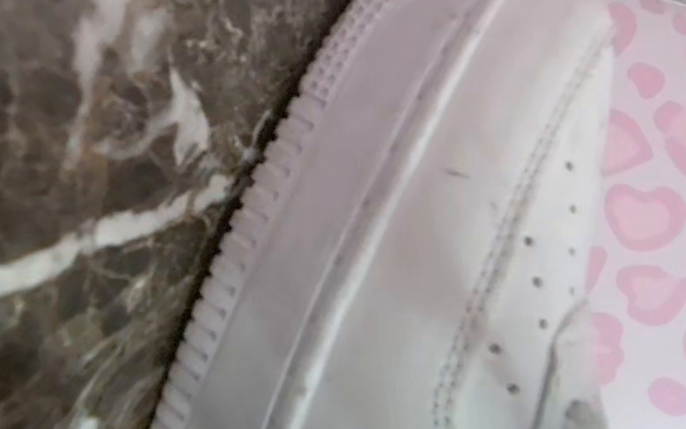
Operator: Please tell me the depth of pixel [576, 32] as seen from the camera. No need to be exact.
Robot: The image puts pixel [576, 32] at a depth of 13 centimetres.
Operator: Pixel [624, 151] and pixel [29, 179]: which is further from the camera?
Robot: Of the pair pixel [624, 151] and pixel [29, 179], the one farther out is pixel [624, 151].
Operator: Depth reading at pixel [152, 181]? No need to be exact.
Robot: From where the picture was taken, pixel [152, 181] is about 9 centimetres away.
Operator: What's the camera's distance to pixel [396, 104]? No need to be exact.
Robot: The estimated depth of pixel [396, 104] from the camera is 12 centimetres.
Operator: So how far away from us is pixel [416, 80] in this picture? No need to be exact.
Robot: In this image, the depth of pixel [416, 80] is roughly 12 centimetres.
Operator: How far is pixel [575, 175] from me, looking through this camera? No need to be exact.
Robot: Pixel [575, 175] has a depth from the camera of 13 centimetres.
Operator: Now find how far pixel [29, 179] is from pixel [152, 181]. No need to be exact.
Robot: The straight-line distance between pixel [152, 181] and pixel [29, 179] is 3 centimetres.
